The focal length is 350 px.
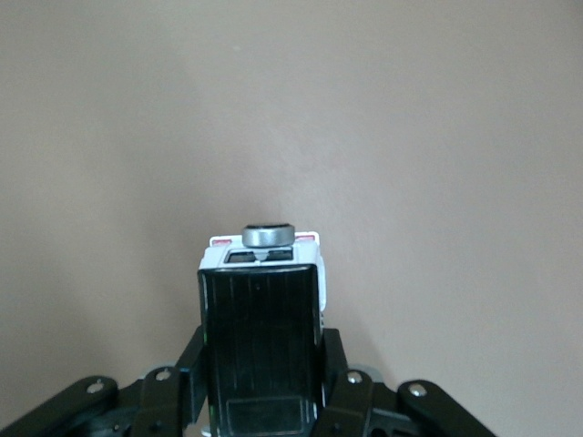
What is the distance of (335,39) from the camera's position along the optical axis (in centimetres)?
29.9

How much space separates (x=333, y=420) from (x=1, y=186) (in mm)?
332

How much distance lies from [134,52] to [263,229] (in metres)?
0.237

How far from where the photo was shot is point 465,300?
0.305 m

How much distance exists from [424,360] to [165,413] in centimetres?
26.6

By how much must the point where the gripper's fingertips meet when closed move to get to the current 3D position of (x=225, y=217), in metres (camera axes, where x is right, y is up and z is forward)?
(-0.047, 0.062, 0.133)

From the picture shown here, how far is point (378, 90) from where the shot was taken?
0.986ft

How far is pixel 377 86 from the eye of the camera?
30.0 cm

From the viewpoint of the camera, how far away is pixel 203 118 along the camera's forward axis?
0.295 m

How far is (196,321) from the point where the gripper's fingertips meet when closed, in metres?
0.153

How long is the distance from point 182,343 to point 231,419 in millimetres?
176

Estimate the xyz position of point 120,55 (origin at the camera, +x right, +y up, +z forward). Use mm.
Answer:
(-145, 137, 292)

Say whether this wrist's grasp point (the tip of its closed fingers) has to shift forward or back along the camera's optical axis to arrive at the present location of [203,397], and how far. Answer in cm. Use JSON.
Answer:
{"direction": "back", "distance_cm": 2.4}

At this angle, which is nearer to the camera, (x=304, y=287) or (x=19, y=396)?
(x=304, y=287)

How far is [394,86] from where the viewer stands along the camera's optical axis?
0.987 ft

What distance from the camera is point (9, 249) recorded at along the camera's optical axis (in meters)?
0.291

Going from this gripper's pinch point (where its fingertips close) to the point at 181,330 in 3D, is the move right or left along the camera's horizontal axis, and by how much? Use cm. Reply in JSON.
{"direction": "left", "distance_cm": 8.4}

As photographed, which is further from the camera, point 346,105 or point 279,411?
point 346,105

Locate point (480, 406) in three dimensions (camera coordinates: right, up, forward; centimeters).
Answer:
(16.4, -16.4, 30.6)

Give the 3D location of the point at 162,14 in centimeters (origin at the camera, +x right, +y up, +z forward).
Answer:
(-11.0, 17.3, 29.3)

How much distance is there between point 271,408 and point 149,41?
295 mm

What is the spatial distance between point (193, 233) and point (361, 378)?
0.701 feet

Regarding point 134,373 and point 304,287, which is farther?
point 134,373

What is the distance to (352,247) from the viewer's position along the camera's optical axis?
0.301 metres

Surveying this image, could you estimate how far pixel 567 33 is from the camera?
1.003 feet
